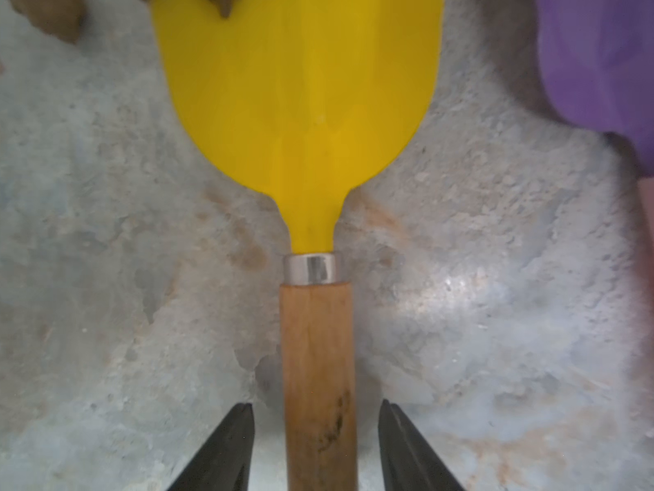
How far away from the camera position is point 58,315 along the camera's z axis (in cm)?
9.5

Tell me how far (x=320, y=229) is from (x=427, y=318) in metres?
0.048

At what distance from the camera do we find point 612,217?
0.287 feet

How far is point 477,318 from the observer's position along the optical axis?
0.306ft

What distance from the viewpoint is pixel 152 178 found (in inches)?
3.45

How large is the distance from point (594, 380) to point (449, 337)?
5.2 centimetres

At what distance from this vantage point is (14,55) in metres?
0.082

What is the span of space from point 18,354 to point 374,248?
13.8cm

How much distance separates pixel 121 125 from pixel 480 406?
150mm

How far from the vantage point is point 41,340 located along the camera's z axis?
9.7cm

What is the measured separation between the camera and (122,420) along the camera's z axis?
0.101 meters

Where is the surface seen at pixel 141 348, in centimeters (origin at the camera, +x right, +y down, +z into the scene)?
(-6.8, 3.5, 9.6)

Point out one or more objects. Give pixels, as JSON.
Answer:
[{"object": "hand trowel", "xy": [300, 93]}, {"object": "wooden handle", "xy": [318, 361]}]

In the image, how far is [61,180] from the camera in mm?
88

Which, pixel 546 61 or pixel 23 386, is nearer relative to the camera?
pixel 546 61

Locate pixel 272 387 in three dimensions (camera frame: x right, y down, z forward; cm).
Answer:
(-2.0, 4.9, 9.7)
